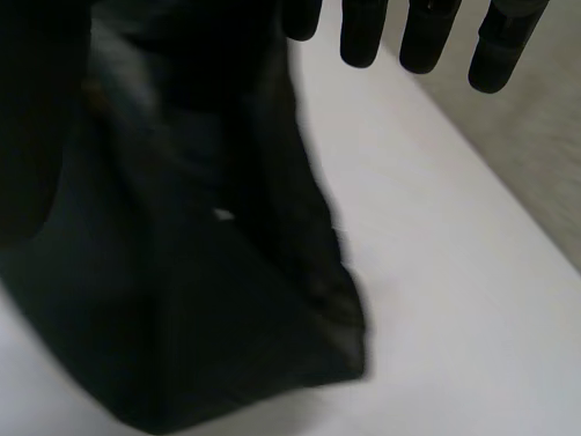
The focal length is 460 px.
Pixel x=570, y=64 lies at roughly 57.9 centimeters from the camera.
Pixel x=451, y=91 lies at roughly 69.0 centimeters from the camera.
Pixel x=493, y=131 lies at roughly 65.1 centimeters from the camera.
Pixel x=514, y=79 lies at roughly 62.6 centimeters from the camera.
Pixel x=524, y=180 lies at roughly 62.5 centimeters from the camera.
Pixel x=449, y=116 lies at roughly 69.5 centimeters from the camera.
